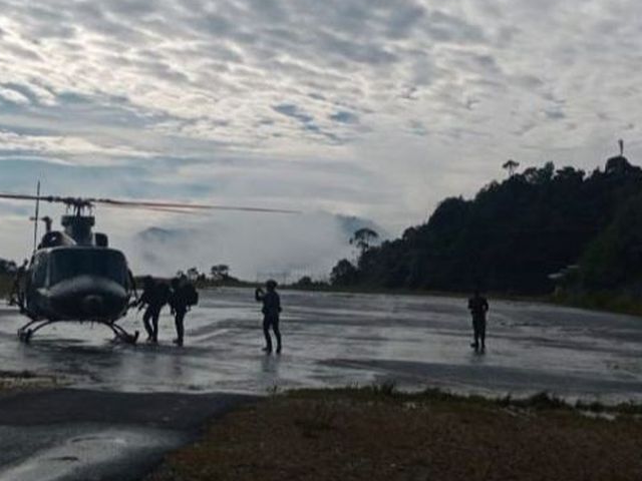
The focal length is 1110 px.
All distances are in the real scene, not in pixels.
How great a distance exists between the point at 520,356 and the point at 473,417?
13482 mm

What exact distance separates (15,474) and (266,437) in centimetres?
331

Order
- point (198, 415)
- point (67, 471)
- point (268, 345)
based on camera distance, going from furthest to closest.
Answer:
1. point (268, 345)
2. point (198, 415)
3. point (67, 471)

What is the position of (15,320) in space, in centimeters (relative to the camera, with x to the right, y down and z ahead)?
(-1030, 269, 3681)

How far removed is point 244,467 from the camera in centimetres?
1007

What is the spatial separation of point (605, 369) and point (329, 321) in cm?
1865

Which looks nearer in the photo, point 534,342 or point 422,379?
point 422,379

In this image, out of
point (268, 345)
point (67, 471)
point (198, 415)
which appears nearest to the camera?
point (67, 471)

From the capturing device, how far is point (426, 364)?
24246 millimetres

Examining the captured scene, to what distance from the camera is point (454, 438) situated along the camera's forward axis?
41.5ft

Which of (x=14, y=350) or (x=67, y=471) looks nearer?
(x=67, y=471)

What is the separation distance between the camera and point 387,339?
32822mm

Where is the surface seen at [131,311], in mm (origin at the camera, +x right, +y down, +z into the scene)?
(-8087, 3026, 47072)

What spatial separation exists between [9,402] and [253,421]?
11.4ft

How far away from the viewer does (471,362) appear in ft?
82.9

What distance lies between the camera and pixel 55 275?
2578 cm

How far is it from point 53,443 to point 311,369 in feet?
36.6

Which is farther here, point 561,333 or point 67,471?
point 561,333

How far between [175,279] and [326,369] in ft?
22.1

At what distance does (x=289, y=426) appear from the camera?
12869mm

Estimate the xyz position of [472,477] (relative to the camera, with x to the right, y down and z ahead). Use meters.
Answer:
(1.37, 2.15, 10.17)

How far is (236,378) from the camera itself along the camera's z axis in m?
19.3

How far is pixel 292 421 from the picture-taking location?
13247 millimetres
